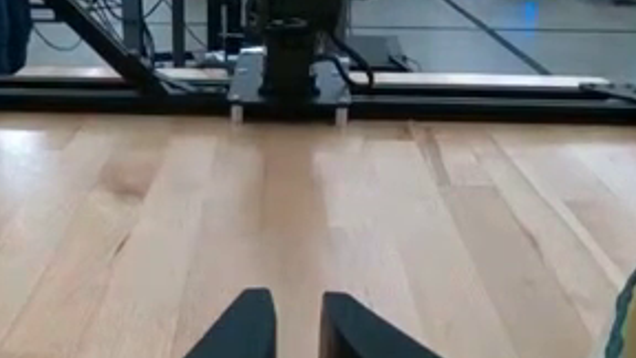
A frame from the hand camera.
Query: ok so pixel x=380, y=325 and pixel x=241, y=235, which one is further away from the camera in this shot
Result: Probably pixel x=241, y=235.
Query: Is pixel x=634, y=36 or pixel x=107, y=328 the nearer one?
Result: Looks like pixel x=107, y=328.
Query: From pixel x=634, y=36, how far is pixel x=107, y=328? Round it.
Result: I get 208 in.
Query: Give me the depth of pixel x=374, y=297. Round it.
Result: Pixel x=374, y=297 sits about 18 in away.
Query: Of the two, pixel x=23, y=215 and pixel x=429, y=142, which one is farther back?
Result: pixel x=429, y=142
Query: Next, the distance between pixel x=374, y=297 and pixel x=380, y=325. Round it.
Result: It comes to 14 in.
